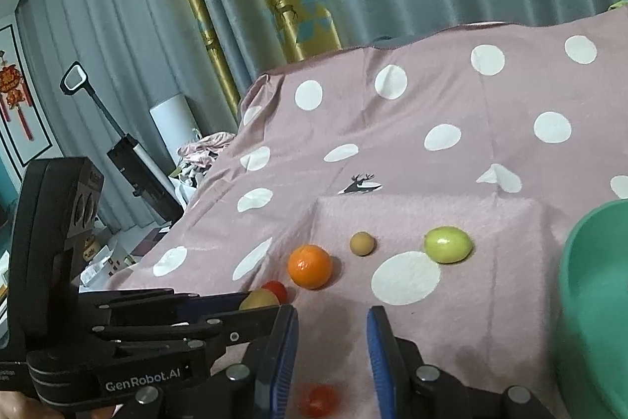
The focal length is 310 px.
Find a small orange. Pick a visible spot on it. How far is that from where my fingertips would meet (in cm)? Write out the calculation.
Where the fingertips would meet: pixel (338, 321), depth ≈ 12.9 cm
Small orange: pixel (310, 266), depth ≈ 30.2 cm
Ahead = object depth − fingertip depth = 30.2 − 12.9 = 17.3 cm
Right of the fingertips ≈ -2.7 cm
Down from the fingertips ≈ -0.8 cm
Straight-line distance = √(ahead² + right² + down²) = √(17.3² + (-2.7)² + (-0.8)²) = 17.5 cm
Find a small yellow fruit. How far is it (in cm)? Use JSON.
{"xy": [260, 298], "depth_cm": 18.5}
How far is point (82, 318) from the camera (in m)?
0.115
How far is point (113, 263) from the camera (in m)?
0.860
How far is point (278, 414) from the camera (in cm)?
7.1
